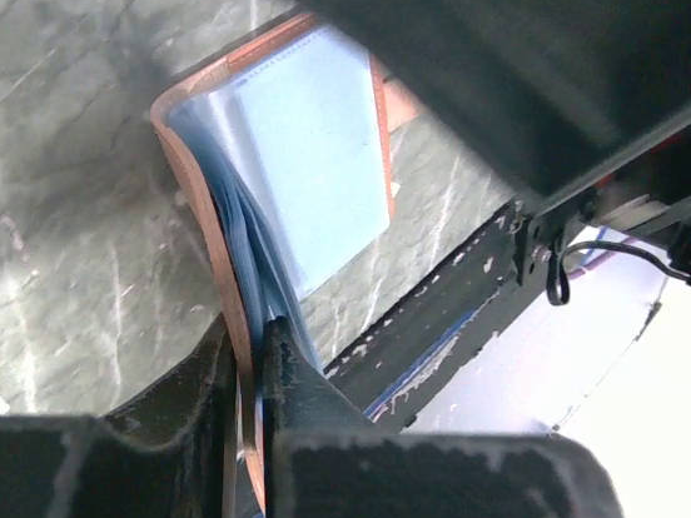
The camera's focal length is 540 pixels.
Depth comparison of the spot at pixel x=408, y=394 and the spot at pixel x=442, y=406: the farther is the spot at pixel x=442, y=406.
Depth comparison of the spot at pixel x=592, y=463 and the spot at pixel x=667, y=120: the farther is the spot at pixel x=667, y=120.
Depth comparison of the spot at pixel x=217, y=80 and the spot at pixel x=238, y=378: the farther is the spot at pixel x=217, y=80.
